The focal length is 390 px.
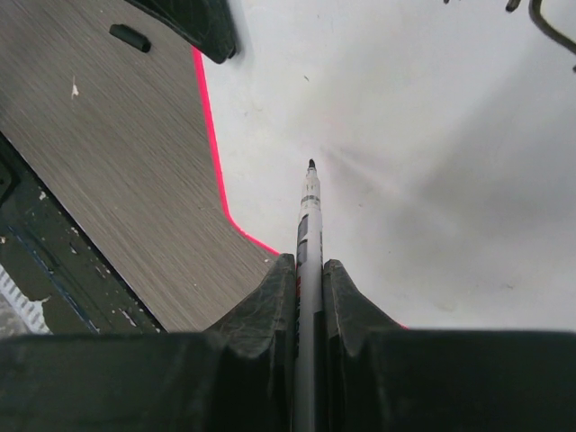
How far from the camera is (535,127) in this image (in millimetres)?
125

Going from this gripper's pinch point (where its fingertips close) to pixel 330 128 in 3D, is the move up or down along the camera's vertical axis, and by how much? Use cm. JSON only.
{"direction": "up", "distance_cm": 6.1}

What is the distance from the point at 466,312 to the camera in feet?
0.733

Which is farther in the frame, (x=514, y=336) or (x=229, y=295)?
(x=229, y=295)

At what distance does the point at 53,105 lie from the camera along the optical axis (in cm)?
42.8

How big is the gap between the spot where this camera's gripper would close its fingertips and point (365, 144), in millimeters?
64

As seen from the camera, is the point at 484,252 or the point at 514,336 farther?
the point at 484,252

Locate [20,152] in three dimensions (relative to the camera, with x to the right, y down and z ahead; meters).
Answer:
(-0.291, -0.069, 0.447)

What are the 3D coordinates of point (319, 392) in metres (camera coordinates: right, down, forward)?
(0.007, 0.040, 0.086)

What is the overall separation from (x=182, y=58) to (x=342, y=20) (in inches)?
10.70

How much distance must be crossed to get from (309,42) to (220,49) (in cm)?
4.4

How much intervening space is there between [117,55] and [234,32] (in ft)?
0.906

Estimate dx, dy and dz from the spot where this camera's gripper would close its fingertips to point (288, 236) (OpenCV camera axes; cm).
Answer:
(-0.8, -0.5, 14.0)

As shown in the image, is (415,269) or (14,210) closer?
(415,269)

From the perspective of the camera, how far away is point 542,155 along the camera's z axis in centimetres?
13.1

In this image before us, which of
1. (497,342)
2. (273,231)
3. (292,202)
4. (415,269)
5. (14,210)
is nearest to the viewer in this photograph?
(497,342)

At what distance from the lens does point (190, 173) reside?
37.3 centimetres

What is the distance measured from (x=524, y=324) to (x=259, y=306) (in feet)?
0.567

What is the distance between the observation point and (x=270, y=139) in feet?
0.706

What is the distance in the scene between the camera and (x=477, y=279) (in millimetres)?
198

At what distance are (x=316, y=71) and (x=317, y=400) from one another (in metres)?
0.127

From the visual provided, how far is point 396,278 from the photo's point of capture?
0.239 metres

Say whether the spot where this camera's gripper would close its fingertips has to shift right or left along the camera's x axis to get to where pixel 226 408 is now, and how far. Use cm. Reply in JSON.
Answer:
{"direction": "left", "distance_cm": 1.6}

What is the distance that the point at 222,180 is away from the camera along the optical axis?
0.283 metres

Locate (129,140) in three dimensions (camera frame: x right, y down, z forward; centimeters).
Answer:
(-15.5, -7.4, 39.6)

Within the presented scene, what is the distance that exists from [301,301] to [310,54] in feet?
0.328

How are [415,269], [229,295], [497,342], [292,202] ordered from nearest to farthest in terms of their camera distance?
[497,342], [415,269], [292,202], [229,295]
